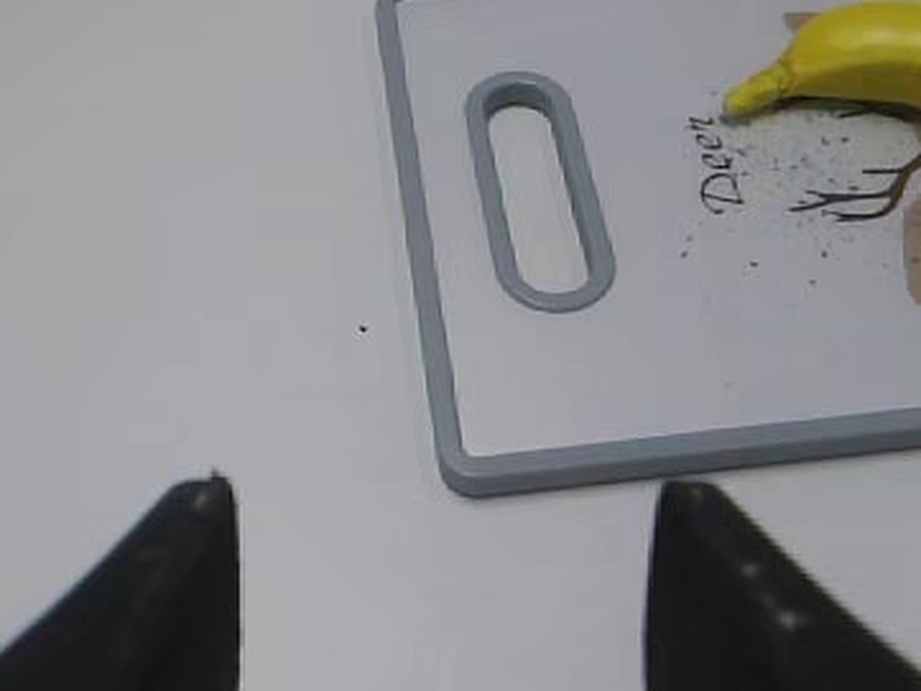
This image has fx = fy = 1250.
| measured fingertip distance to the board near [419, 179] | 30.6 centimeters |
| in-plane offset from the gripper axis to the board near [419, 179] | left: 0.3 centimeters and down: 5.7 centimeters |
